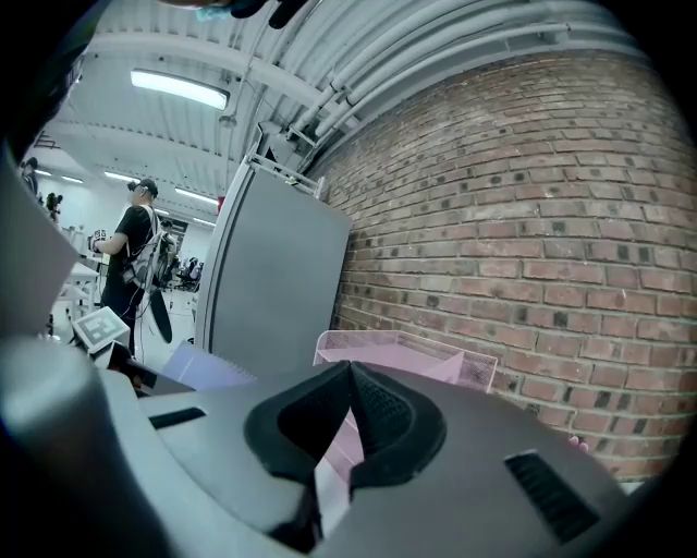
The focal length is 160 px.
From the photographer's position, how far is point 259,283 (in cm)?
54.4

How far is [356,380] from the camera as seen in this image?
94 millimetres

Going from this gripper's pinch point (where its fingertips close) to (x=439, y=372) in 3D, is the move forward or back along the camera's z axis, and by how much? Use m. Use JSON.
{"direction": "forward", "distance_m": 0.138}

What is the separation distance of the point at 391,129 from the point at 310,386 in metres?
1.294

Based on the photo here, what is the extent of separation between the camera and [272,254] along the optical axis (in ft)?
1.860

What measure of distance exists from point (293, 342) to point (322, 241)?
1.476 feet

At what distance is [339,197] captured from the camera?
3.630 feet

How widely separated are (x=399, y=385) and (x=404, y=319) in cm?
51.1

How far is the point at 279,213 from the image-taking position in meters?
0.567

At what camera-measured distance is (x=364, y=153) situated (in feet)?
3.278

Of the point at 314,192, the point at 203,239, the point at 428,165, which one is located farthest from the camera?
the point at 203,239

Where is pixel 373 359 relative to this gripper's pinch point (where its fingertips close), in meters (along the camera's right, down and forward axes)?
(0.058, 0.140, 0.256)

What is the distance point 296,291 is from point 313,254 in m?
0.167

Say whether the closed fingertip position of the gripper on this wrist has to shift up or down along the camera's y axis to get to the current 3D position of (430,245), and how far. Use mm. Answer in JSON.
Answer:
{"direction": "up", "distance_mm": 162}

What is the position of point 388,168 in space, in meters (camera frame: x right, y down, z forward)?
(0.197, -0.584, 0.779)

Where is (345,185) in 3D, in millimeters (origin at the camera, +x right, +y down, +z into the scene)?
(-40, -647, 1077)

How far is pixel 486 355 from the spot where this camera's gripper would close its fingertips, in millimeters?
452

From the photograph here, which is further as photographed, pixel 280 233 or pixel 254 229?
pixel 280 233

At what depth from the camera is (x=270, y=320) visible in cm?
57.6

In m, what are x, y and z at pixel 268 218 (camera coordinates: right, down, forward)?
(-0.301, -0.213, 0.543)

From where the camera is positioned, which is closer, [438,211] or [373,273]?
[438,211]

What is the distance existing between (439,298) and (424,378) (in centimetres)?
45.9

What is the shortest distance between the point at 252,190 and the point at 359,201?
1.943 ft

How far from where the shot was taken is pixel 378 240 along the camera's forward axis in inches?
28.70

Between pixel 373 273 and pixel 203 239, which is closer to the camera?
pixel 373 273

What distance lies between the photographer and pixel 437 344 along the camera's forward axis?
1.460 ft

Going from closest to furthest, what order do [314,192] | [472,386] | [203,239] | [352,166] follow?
[472,386] < [352,166] < [314,192] < [203,239]
